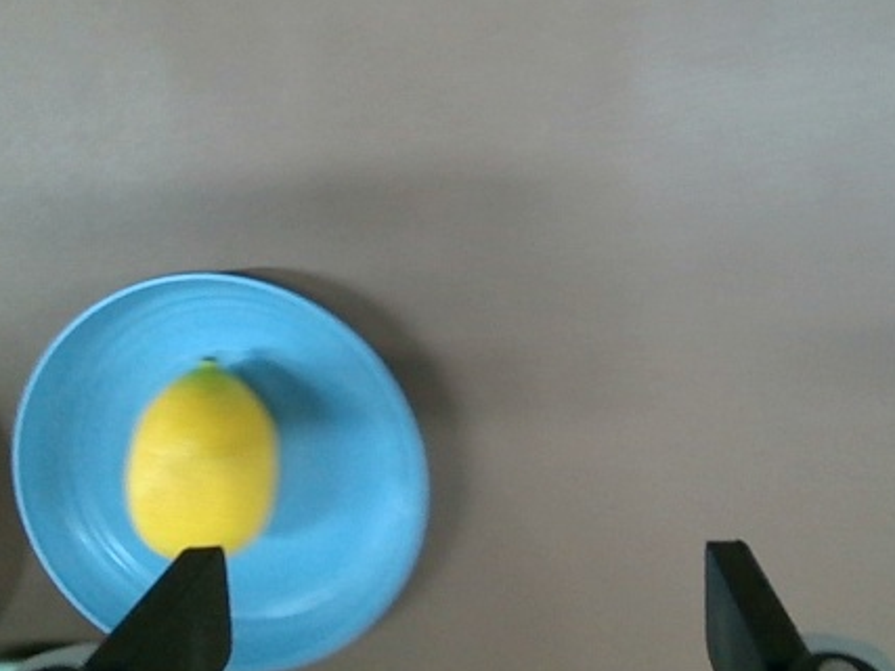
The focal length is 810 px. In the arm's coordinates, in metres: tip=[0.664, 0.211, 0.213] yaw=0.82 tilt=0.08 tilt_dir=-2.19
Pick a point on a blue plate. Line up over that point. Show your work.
Blue plate: at (330, 565)
Going straight down, the gripper lands at: (531, 329)
Offset right in the picture ≈ -0.097 m
Offset up in the picture ≈ -0.113 m
Picture right, in the arm's axes = (cos(yaw), sin(yaw)) = (cos(0.82), sin(0.82)) = (0.682, 0.731)
Picture up, in the arm's axes = (-sin(yaw), cos(yaw)) = (-0.731, 0.682)
Move = offset right × picture right + offset up × picture up = -0.097 × (0.682, 0.731) + (-0.113) × (-0.731, 0.682) = (0.016, -0.148) m
Goal = tip + move = (0.664, 0.211) + (0.016, -0.148) = (0.680, 0.063) m
Length of the move = √(0.016² + (-0.148)²) = 0.149 m
Lined up before moving (within 0.02 m)? 0.149 ≥ 0.02, so no
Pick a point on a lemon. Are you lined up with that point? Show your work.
Lemon: at (204, 460)
Going straight down, the gripper lands at: (531, 329)
Offset right in the picture ≈ -0.129 m
Offset up in the picture ≈ -0.039 m
Picture right, in the arm's axes = (cos(yaw), sin(yaw)) = (cos(0.82), sin(0.82)) = (0.682, 0.731)
Picture up, in the arm's axes = (-sin(yaw), cos(yaw)) = (-0.731, 0.682)
Move = offset right × picture right + offset up × picture up = -0.129 × (0.682, 0.731) + (-0.039) × (-0.731, 0.682) = (-0.059, -0.121) m
Goal = tip + move = (0.664, 0.211) + (-0.059, -0.121) = (0.605, 0.090) m
Length of the move = √((-0.059)² + (-0.121)²) = 0.135 m
Lined up (within 0.02 m)? 0.135 ≥ 0.02, so no
